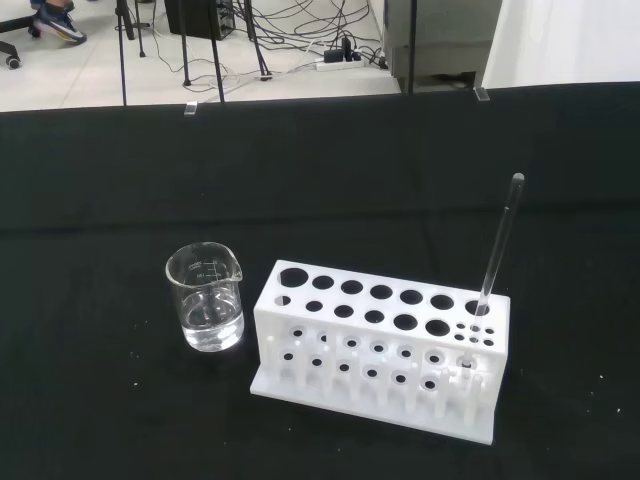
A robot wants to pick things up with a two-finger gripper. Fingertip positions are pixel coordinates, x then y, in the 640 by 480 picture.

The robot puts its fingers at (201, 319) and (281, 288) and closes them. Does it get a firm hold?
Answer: No

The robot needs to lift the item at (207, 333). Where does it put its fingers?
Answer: [[160, 293], [249, 273]]

